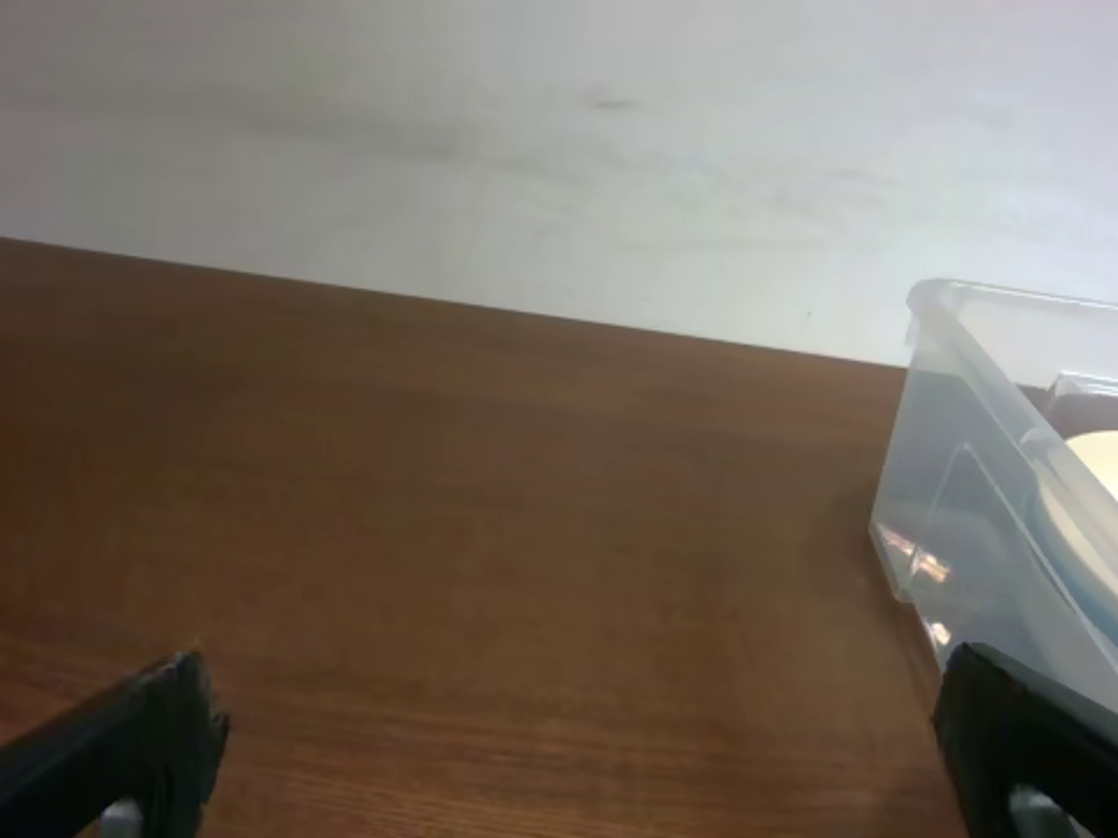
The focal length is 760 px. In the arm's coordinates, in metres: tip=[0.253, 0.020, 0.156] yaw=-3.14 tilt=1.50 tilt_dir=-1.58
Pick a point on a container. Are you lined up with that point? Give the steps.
Container: pixel (1000, 527)
Going straight down, the gripper lands: below the image
Error right in the image: about 0.168 m
Error up in the image: about 0.162 m
Image right, in the arm's axes = (cos(yaw), sin(yaw)) = (cos(-3.14), sin(-3.14)) = (-1.000, -0.002)
Image up, in the arm's axes = (-sin(yaw), cos(yaw)) = (0.002, -1.000)
Move = error right * image right + error up * image up = 0.168 * (-1.000, -0.002) + 0.162 * (0.002, -1.000) = (-0.168, -0.162) m
Goal = tip + move = (0.253, 0.020) + (-0.168, -0.162) = (0.085, -0.142) m
Distance to move = sqrt((-0.168)^2 + (-0.162)^2) = 0.233 m
Lined up (within 0.02 m)? 0.233 >= 0.02, so no
